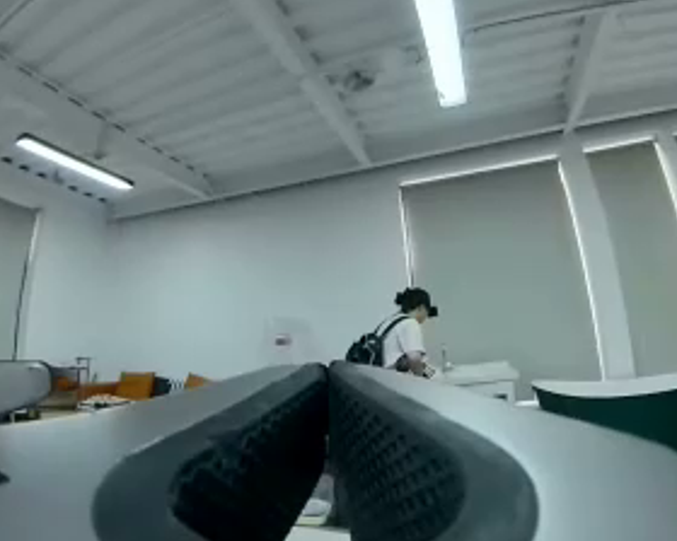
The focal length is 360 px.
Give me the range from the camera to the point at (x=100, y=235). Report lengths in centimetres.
approx. 526.1 cm
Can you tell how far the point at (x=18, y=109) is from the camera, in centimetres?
approx. 269.8 cm
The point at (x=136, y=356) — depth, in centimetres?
approx. 491.2 cm
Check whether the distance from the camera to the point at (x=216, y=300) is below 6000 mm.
yes
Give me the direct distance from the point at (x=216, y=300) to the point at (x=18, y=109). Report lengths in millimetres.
approx. 3193 mm
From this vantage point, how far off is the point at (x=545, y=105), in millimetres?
approx. 3254 mm
